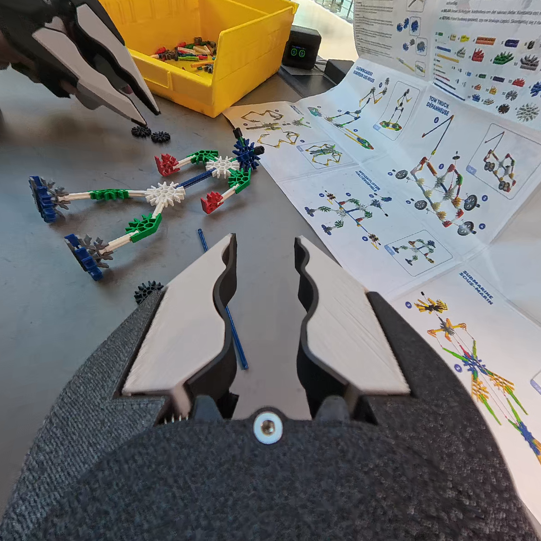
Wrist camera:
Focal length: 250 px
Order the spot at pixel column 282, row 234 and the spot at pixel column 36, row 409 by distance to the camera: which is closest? the spot at pixel column 36, row 409
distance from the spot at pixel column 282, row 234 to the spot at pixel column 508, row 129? about 239 mm
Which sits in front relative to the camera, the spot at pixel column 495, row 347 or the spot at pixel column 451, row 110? the spot at pixel column 495, row 347
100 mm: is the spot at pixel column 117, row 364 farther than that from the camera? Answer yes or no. no
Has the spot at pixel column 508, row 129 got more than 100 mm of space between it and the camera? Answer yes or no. yes
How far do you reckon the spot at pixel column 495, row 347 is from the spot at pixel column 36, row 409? about 354 mm
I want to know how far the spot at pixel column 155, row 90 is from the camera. about 362 mm
